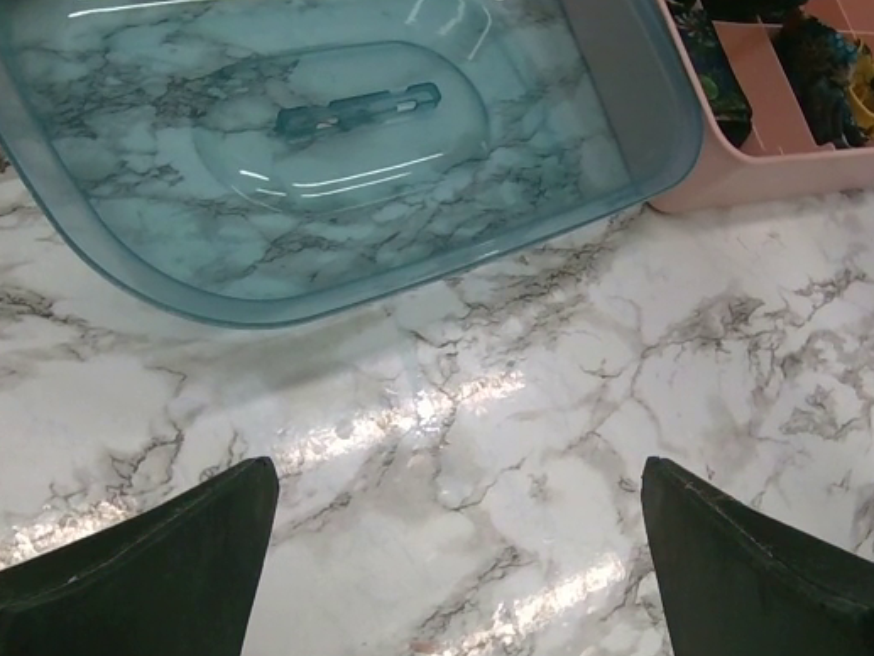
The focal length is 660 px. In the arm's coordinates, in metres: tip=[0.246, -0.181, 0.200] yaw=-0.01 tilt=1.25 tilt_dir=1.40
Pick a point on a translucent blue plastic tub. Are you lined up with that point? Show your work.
Translucent blue plastic tub: pixel (269, 151)
Spot straight below the gripper: (299, 554)
Gap right in the image ≈ -0.036 m
Gap up in the image ≈ 0.210 m
Image right, in the arm's axes = (cos(yaw), sin(yaw)) = (cos(-0.01), sin(-0.01)) = (1.000, -0.010)
Image up, in the arm's axes = (-sin(yaw), cos(yaw)) = (0.010, 1.000)
Move = gap right · image right + gap up · image up = -0.036 · (1.000, -0.010) + 0.210 · (0.010, 1.000) = (-0.034, 0.210) m
New position = tip + move = (0.246, -0.181) + (-0.034, 0.210) = (0.212, 0.029) m
Length of the move = √((-0.034)² + 0.210²) = 0.213 m
Lined up (within 0.02 m)? 0.213 ≥ 0.02, so no
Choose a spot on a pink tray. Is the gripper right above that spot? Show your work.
Pink tray: pixel (780, 163)
Spot straight below the gripper: (299, 554)
Gap right in the image ≈ 0.263 m
Gap up in the image ≈ 0.244 m
Image right, in the arm's axes = (cos(yaw), sin(yaw)) = (cos(-0.01), sin(-0.01)) = (1.000, -0.010)
Image up, in the arm's axes = (-sin(yaw), cos(yaw)) = (0.010, 1.000)
Move = gap right · image right + gap up · image up = 0.263 · (1.000, -0.010) + 0.244 · (0.010, 1.000) = (0.265, 0.241) m
New position = tip + move = (0.246, -0.181) + (0.265, 0.241) = (0.511, 0.060) m
Length of the move = √(0.265² + 0.241²) = 0.358 m
Lined up (within 0.02 m)? 0.358 ≥ 0.02, so no
